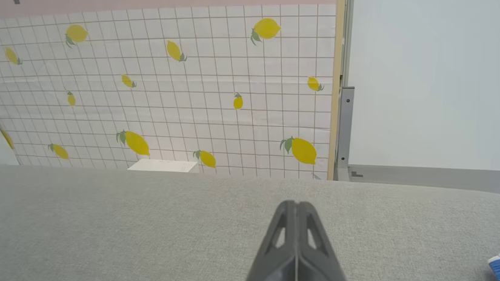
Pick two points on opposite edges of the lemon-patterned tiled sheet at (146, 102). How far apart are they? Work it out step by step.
True size: about 46.9 cm
Endpoints: (146, 9), (146, 156)
Size in pixels = 156 - 9 = 147 px
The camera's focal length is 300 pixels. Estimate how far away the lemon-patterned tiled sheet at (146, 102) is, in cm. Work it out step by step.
Distance from the camera = focal length * true size / size in pixels = 300 * 46.9 / 147 = 95.7 cm
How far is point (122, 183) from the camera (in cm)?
46.3
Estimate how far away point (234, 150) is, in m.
1.005
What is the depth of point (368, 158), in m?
1.123
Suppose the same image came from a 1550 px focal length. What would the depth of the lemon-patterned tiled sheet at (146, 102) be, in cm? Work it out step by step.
Distance from the camera = focal length * true size / size in pixels = 1550 * 46.9 / 147 = 494.5 cm
